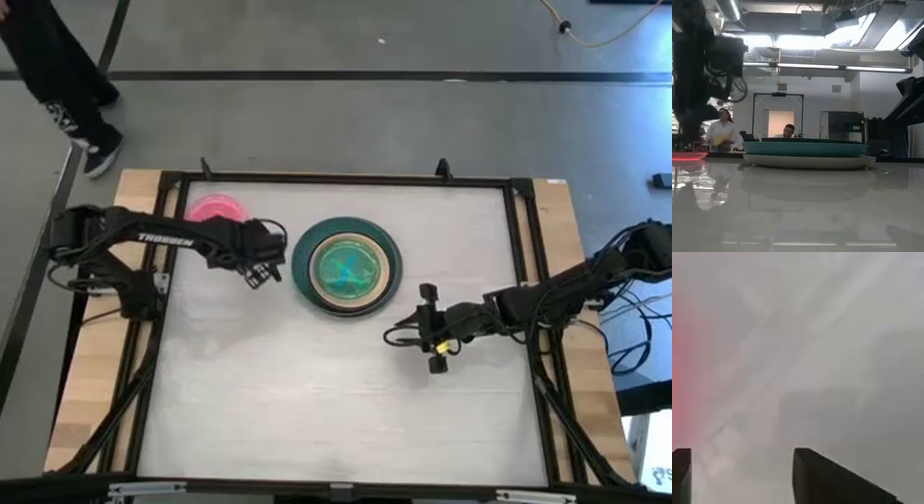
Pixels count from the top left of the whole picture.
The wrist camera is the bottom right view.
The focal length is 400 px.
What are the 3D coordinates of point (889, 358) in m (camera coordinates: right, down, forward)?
(0.030, -0.006, 0.149)

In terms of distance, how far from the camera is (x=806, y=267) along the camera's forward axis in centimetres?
15.4

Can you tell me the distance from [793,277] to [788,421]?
5.5 centimetres

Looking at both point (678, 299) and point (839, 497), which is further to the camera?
point (678, 299)

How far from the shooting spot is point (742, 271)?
15.9 cm

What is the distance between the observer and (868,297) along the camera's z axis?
0.150 m

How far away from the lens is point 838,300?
15.2 cm

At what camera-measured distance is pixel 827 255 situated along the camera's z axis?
152 mm

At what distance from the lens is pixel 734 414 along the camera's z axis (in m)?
0.161

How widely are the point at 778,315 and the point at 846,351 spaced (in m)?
0.029

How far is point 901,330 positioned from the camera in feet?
0.485

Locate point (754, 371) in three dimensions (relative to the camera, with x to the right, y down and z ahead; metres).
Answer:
(-0.018, -0.003, 0.159)

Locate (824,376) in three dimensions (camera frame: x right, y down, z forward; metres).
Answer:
(0.009, -0.001, 0.153)

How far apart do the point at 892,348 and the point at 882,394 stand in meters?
0.016

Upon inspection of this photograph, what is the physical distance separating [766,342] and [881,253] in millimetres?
50

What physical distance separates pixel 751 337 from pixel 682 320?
0.105 feet

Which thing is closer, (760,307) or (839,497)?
(839,497)

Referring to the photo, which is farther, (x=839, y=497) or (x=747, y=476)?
(x=747, y=476)

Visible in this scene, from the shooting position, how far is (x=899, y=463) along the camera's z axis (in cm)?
14.9

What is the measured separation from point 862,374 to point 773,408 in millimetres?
35

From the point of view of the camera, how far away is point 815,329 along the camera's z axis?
15.4 cm
